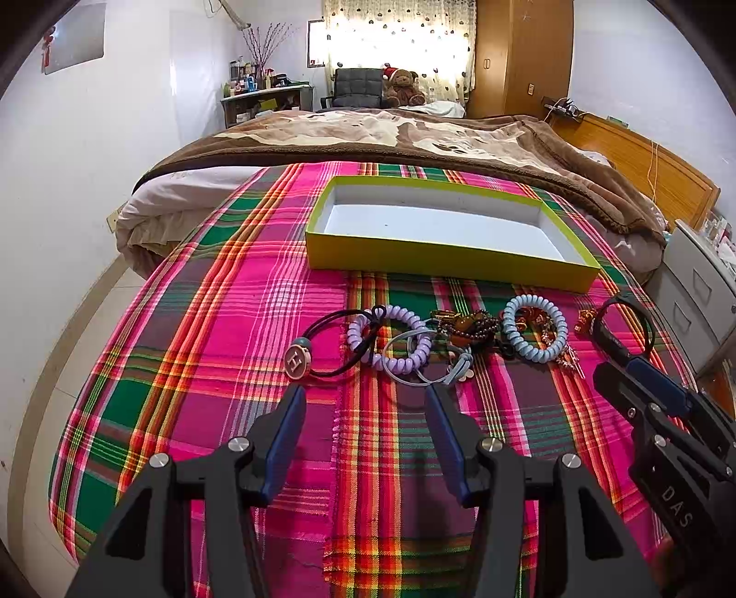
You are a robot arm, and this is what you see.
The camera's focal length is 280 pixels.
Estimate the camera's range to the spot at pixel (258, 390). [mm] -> About 153 millimetres.
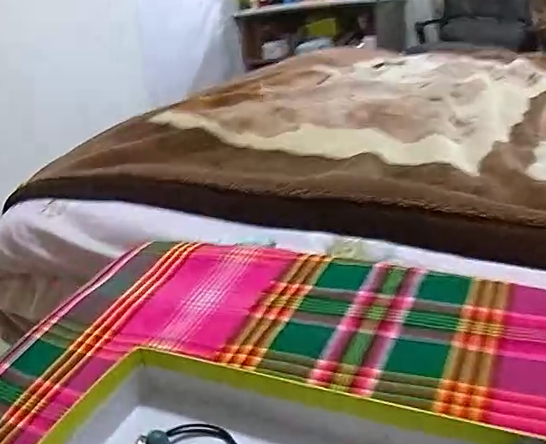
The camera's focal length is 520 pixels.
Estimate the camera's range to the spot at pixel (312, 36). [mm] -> About 2521 millimetres.
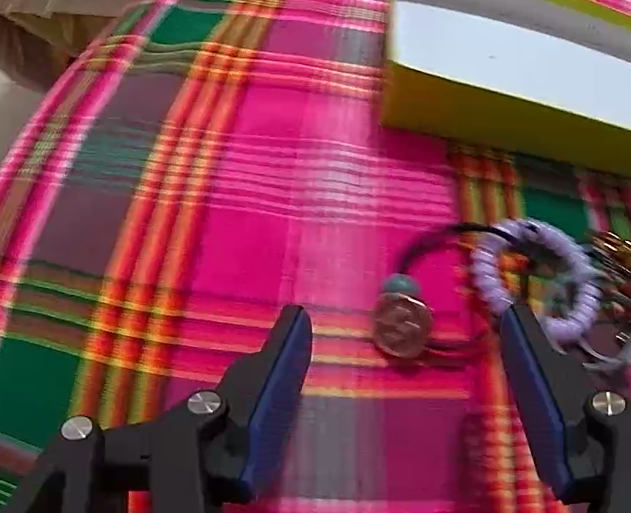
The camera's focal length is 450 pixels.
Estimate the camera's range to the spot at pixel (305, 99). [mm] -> About 201 millimetres.
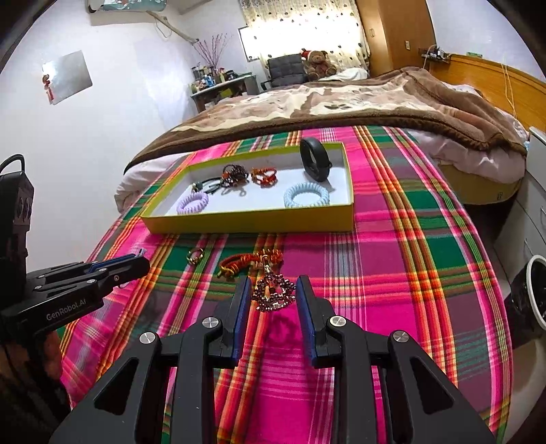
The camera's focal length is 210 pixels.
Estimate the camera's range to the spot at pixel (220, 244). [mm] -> About 230 millimetres.
